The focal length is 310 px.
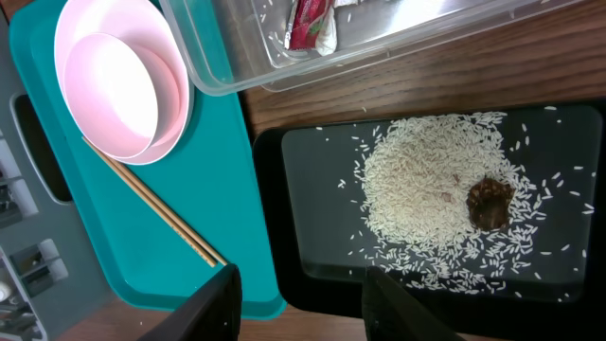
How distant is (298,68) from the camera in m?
0.177

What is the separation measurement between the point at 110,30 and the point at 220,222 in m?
0.241

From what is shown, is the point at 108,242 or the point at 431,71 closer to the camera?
the point at 431,71

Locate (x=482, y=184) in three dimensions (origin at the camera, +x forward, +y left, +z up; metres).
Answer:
(0.242, -0.144, -0.012)

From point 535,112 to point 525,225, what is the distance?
3.61 inches

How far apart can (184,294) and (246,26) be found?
1.173ft

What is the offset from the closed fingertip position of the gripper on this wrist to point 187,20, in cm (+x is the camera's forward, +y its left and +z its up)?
(10.2, 7.2, 13.1)

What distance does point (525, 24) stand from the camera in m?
0.211

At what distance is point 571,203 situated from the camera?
23.1 cm

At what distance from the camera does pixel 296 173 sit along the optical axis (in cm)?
30.7

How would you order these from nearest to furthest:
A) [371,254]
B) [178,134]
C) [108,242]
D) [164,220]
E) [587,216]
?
[587,216] → [371,254] → [178,134] → [164,220] → [108,242]

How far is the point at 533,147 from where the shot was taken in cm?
22.8

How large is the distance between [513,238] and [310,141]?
19.1cm

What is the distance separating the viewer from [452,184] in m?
0.254

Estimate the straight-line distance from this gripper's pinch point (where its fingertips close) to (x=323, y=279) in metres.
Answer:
0.255

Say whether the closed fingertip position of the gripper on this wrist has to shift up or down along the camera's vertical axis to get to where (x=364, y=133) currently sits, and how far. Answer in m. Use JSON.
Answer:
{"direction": "up", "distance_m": 0.067}

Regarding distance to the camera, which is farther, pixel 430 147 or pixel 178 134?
pixel 178 134

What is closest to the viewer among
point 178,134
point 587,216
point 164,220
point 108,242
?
point 587,216

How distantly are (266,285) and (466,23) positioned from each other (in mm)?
327

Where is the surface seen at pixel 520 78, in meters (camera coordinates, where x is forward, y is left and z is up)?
(0.221, -0.160, 0.066)

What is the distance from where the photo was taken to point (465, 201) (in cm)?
25.4

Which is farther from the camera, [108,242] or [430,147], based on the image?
[108,242]

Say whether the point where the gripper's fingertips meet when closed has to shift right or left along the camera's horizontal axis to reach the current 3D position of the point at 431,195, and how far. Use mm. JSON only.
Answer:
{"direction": "right", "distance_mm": 112}

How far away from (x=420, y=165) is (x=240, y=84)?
0.162 m

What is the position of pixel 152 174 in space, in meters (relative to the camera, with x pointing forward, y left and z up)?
(0.377, 0.181, -0.007)

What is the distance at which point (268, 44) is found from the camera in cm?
27.0

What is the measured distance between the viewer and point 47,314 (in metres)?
0.392
